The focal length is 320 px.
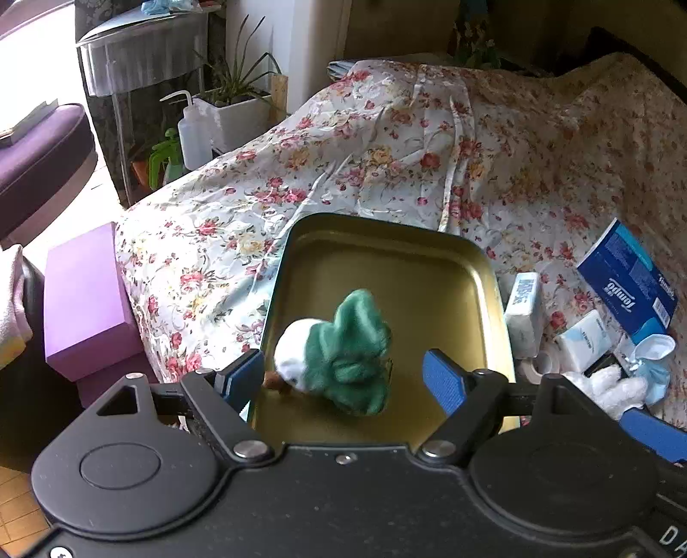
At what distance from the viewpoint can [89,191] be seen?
0.872 metres

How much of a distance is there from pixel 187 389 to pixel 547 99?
2.710 feet

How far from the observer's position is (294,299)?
28.3 cm

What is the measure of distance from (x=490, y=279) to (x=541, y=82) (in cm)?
65.9

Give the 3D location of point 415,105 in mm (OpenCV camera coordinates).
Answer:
(88, -221, 359)

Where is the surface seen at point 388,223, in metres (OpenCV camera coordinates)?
(0.041, -0.055, 0.310)

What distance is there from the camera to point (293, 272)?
0.298 m

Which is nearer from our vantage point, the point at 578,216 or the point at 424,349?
the point at 424,349

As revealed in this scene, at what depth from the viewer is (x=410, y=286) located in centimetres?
30.9

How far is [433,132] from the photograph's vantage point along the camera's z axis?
359 millimetres

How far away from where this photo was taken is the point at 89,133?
1.832 feet

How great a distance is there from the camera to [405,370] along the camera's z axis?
0.853ft

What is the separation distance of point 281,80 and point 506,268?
0.481m

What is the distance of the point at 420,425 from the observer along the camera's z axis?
0.234 metres

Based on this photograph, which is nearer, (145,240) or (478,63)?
(145,240)

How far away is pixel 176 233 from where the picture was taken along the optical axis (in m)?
0.312

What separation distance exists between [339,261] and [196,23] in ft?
2.163

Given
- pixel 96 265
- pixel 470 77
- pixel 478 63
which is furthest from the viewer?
pixel 478 63

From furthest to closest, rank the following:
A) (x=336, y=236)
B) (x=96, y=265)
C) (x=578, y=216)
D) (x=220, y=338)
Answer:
(x=578, y=216)
(x=96, y=265)
(x=336, y=236)
(x=220, y=338)

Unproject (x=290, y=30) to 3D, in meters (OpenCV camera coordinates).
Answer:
(-0.093, -0.417, 0.412)

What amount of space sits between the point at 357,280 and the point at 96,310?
0.333 meters

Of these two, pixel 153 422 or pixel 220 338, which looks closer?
pixel 153 422

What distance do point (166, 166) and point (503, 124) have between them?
72.5cm
